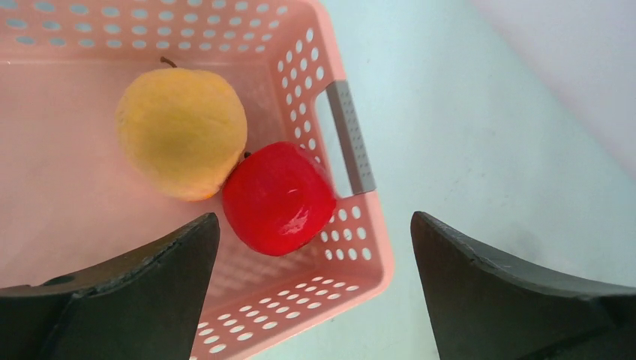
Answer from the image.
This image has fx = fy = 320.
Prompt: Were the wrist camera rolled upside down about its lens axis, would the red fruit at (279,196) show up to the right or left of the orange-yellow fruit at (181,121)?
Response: Left.

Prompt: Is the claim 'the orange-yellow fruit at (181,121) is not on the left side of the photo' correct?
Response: No.

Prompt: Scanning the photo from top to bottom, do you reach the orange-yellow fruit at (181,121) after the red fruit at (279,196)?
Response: No.

